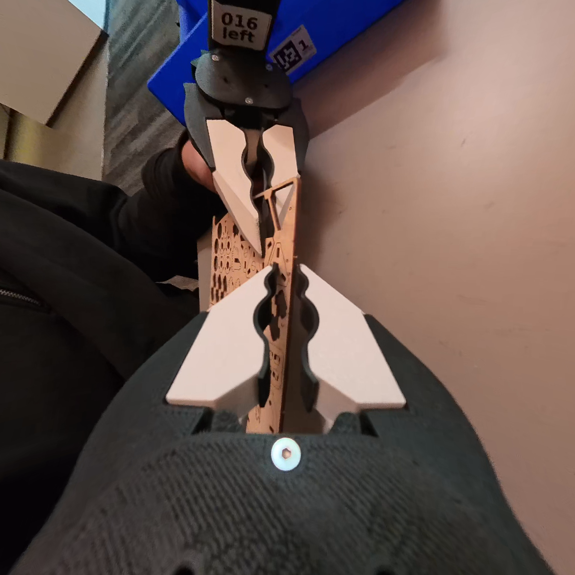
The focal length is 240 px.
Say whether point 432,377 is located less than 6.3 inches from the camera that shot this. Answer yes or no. yes
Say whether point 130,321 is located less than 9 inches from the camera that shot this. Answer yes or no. no
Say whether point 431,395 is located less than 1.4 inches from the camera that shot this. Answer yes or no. no
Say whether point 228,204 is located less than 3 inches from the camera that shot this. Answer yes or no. no
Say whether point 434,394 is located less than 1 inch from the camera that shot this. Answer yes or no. no
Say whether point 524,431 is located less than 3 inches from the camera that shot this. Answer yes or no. no
